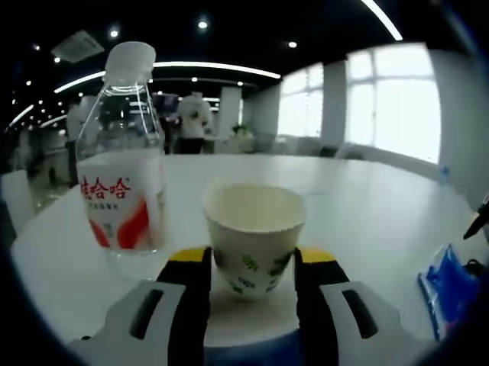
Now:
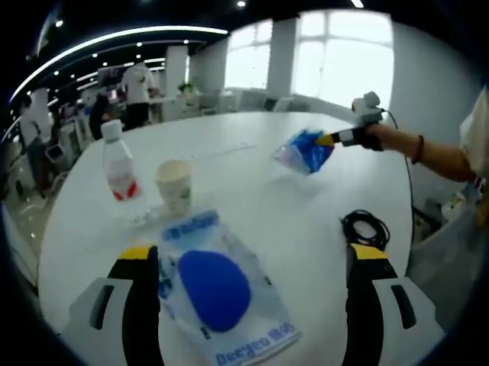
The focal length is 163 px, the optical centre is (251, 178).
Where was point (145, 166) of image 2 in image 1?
[188, 196]
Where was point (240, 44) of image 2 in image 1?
[292, 90]
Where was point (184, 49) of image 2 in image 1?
[238, 91]
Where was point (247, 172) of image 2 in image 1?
[350, 225]
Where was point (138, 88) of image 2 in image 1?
[192, 122]
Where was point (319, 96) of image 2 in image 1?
[374, 144]
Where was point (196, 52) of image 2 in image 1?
[250, 96]
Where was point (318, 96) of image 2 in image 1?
[374, 144]
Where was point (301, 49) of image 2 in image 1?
[352, 93]
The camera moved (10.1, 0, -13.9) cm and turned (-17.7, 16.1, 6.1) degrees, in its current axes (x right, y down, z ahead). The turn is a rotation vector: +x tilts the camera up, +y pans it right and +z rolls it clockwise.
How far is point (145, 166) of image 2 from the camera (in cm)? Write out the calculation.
Same point in image 1: (188, 196)
Lens distortion: too large to triangulate
Depth by eye ≈ 39.2 cm
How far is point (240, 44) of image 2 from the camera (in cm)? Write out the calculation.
Same point in image 1: (292, 90)
Lens distortion: too large to triangulate
Depth by eye ≈ 297.5 cm
